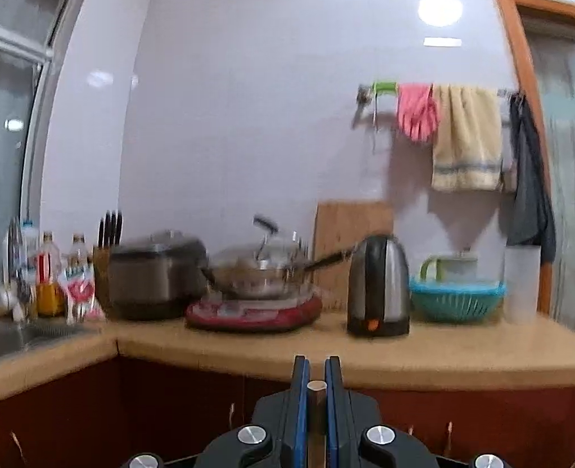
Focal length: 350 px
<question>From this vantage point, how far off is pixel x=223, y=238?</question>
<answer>1.28 m</answer>
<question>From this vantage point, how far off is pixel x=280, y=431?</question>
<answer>0.08 m</answer>
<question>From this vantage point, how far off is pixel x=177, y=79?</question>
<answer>1.41 m</answer>
